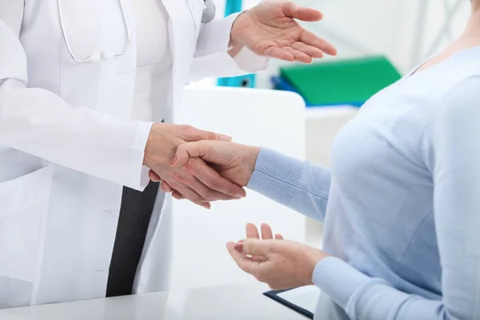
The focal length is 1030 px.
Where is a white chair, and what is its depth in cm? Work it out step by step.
Position in the image: (233, 215)
Opposite edges: (204, 286), (260, 90)
Size in pixels = √((260 − 204)² + (286 − 90)²) = 204 px
Physical size ≈ 40.7 cm
Distance = focal length × physical size ÷ size in pixels = 1030 × 40.7 ÷ 204 = 205.5 cm
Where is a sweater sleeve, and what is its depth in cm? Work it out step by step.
Position in the image: (292, 183)
Opposite edges: (256, 164), (327, 201)
Size in pixels = √((327 − 256)² + (201 − 164)²) = 80 px
Physical size ≈ 12.4 cm
Distance = focal length × physical size ÷ size in pixels = 1030 × 12.4 ÷ 80 = 159.7 cm
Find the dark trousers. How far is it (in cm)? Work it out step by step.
Position in the image: (130, 238)
Opposite edges: (116, 295), (150, 182)
Size in pixels = √((150 − 116)² + (295 − 182)²) = 118 px
Physical size ≈ 20.4 cm
Distance = focal length × physical size ÷ size in pixels = 1030 × 20.4 ÷ 118 = 178.1 cm
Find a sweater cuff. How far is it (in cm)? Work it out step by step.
Position in the image: (275, 176)
Opposite edges: (260, 149), (290, 200)
Size in pixels = √((290 − 260)² + (200 − 149)²) = 59 px
Physical size ≈ 9.3 cm
Distance = focal length × physical size ÷ size in pixels = 1030 × 9.3 ÷ 59 = 162.4 cm
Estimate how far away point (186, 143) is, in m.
1.607
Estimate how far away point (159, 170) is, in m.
1.632
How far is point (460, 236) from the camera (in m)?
1.238
